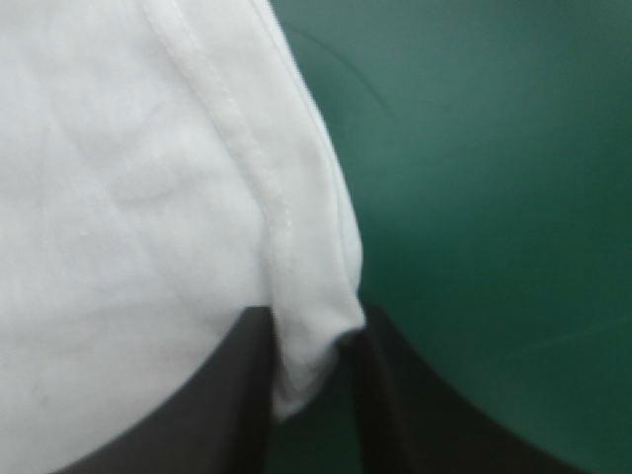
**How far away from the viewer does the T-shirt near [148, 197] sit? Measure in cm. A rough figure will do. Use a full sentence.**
The camera is separated from the T-shirt near [148, 197] by 12 cm.

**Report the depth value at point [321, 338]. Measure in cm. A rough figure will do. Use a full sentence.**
From the lens, point [321, 338] is about 12 cm away.

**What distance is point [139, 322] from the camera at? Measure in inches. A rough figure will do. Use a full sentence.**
The distance from the camera to point [139, 322] is 5 in.

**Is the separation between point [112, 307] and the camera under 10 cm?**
No.

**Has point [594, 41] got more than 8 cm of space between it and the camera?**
Yes.

